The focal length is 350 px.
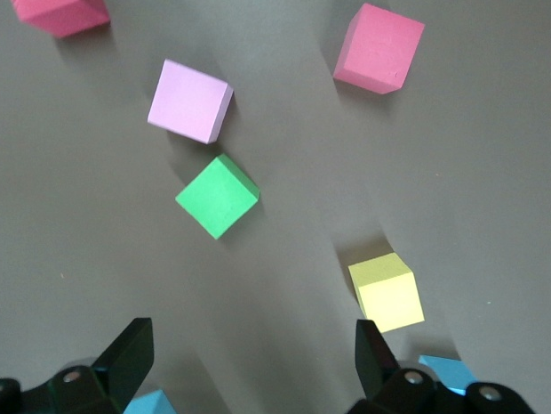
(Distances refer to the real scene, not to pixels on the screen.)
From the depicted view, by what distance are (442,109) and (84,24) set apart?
399 millimetres

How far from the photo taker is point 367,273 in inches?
15.61

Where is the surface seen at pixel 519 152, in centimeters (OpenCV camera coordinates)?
(28.6, -6.3, 40.0)

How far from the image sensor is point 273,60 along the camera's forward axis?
0.378 m

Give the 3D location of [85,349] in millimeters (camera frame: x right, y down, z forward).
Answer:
(-256, 192, 460)

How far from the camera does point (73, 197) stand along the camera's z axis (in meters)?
0.413

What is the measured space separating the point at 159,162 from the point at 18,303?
0.270 meters

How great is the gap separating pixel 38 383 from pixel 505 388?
0.576m

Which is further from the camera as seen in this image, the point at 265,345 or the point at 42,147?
the point at 265,345

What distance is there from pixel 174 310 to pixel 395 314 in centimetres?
27.3

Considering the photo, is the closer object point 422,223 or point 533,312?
point 422,223

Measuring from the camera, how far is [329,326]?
45.2cm

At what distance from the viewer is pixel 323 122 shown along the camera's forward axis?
39.3 cm

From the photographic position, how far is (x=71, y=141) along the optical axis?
39.8cm

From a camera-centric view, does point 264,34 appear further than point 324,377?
No

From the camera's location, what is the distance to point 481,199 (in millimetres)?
413

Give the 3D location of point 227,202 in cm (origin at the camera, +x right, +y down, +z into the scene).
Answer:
(-4.8, -0.5, 35.2)

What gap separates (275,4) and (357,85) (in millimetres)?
122

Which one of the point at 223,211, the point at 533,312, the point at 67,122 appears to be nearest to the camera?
the point at 223,211

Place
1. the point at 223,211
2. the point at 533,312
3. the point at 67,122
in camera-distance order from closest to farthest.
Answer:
the point at 223,211
the point at 67,122
the point at 533,312

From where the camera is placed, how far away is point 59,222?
420 millimetres

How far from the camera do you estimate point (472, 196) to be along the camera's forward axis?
412mm

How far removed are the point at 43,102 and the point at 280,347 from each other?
0.414 meters
